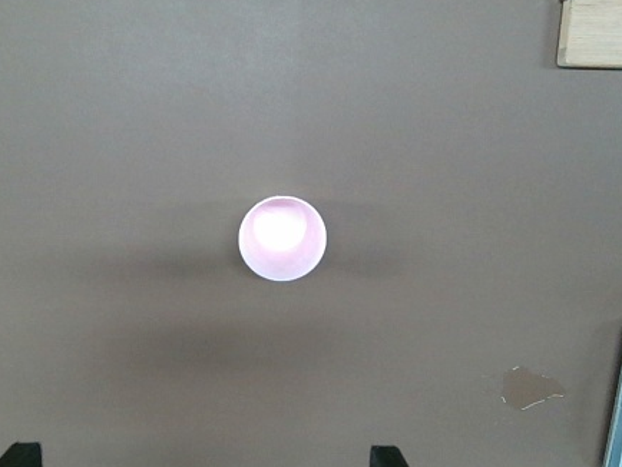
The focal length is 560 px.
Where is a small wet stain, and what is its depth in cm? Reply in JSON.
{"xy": [528, 388], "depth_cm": 60.7}
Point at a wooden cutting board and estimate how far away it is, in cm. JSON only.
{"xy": [609, 26], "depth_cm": 52.6}
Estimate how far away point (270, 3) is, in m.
0.524
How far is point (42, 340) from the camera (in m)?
0.591
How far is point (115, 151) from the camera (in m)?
0.551
